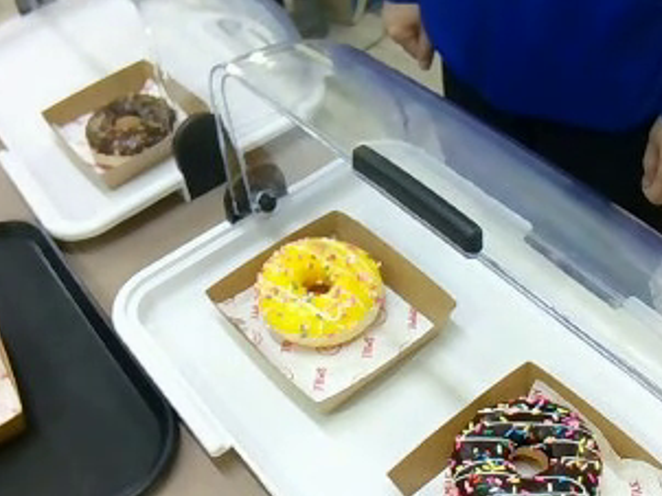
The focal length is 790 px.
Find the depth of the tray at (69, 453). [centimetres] About 54.5 cm
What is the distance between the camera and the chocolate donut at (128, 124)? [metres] About 0.765 m
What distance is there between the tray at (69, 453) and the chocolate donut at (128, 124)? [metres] About 0.350 m
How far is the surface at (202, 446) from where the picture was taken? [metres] About 0.540 m
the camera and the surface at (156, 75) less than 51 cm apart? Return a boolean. False
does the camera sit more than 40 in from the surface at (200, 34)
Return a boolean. False
